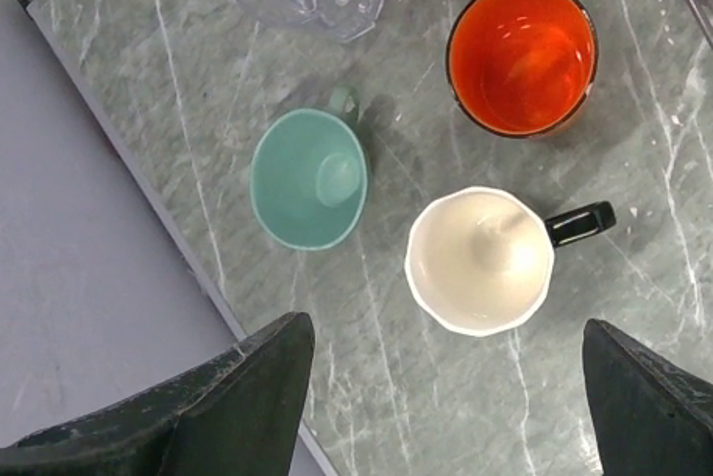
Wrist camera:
Operator: Pick the item nearer the photo's left edge: the orange mug or the mint-green cup? Format: JSON
Robot: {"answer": "the mint-green cup"}
Operator: If the mint-green cup were nudged slightly to the right from the camera's view, would the mint-green cup and the orange mug end up closer together or further apart? Format: JSON
Robot: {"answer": "closer together"}
Operator: If a scanner read this picture from top to bottom, which of the mint-green cup or the orange mug would get scanned first? Format: JSON
Robot: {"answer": "the orange mug"}
